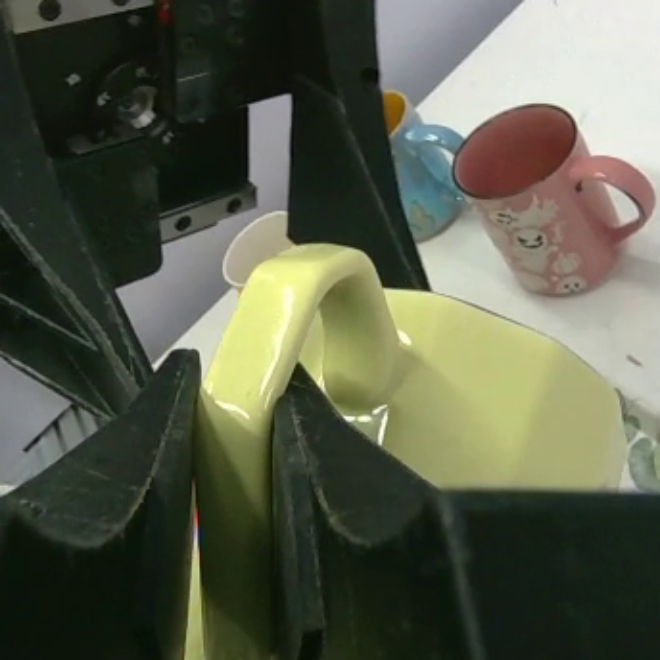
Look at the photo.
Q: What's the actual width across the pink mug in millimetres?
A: 90 mm.
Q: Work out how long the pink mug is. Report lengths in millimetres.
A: 135 mm.
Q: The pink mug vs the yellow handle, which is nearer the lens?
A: The yellow handle.
